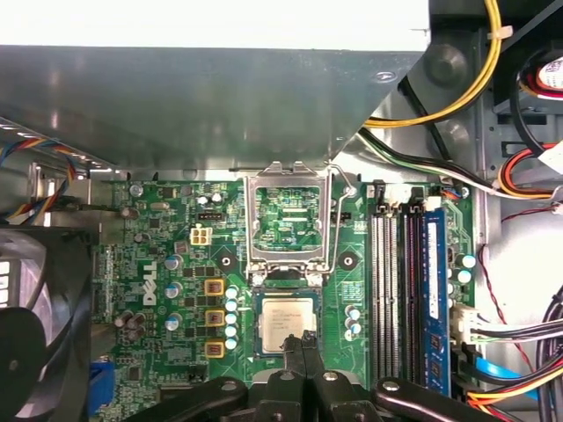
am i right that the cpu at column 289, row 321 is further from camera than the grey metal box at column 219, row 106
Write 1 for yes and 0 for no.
1
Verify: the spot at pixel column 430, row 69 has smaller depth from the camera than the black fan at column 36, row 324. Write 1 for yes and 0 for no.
0
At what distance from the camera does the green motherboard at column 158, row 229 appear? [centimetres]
21.5 cm.
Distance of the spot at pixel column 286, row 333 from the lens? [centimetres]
20.7 cm.
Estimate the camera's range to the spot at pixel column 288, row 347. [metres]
0.157 m.
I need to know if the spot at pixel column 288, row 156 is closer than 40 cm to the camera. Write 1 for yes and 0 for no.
1
